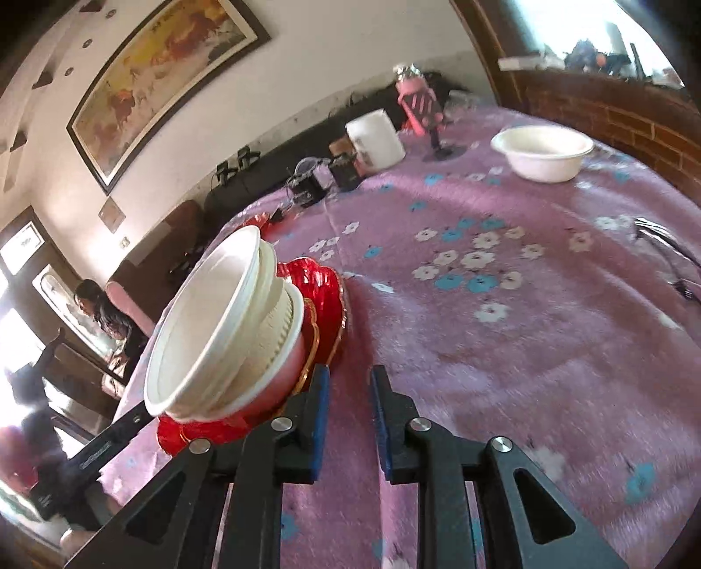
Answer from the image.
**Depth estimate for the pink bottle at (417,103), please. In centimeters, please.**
35.1 centimetres.

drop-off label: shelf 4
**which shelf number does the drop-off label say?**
it says shelf 4.

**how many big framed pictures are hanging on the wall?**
just one

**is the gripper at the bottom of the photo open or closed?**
it's open

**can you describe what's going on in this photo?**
a gripper is reaching over a table with a purple flowered cloth, next to a stack of bowls and shiny red dishes. farther back there's a white bowl on its own, a white cup-like container and a pink item. a person sits in the background on the left, and a big framed picture hangs on the wall.

